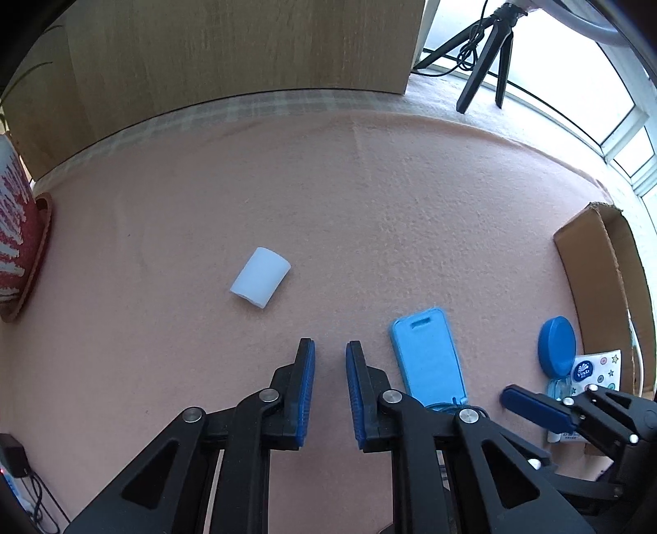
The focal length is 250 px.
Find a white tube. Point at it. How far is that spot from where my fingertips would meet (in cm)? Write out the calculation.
Where the fingertips would meet: pixel (328, 345), depth ≈ 13.1 cm
White tube: pixel (265, 268), depth ≈ 13.2 cm
Forward = object depth − fingertip depth = 13.2 − 13.1 = 0.1 cm
Right of the fingertips ≈ -3.4 cm
Down from the fingertips ≈ -4.1 cm
Total distance = √(forward² + right² + down²) = √(0.1² + (-3.4)² + (-4.1)²) = 5.3 cm
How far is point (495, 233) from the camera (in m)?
0.169
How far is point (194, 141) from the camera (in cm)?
17.2
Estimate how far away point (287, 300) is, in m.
0.137
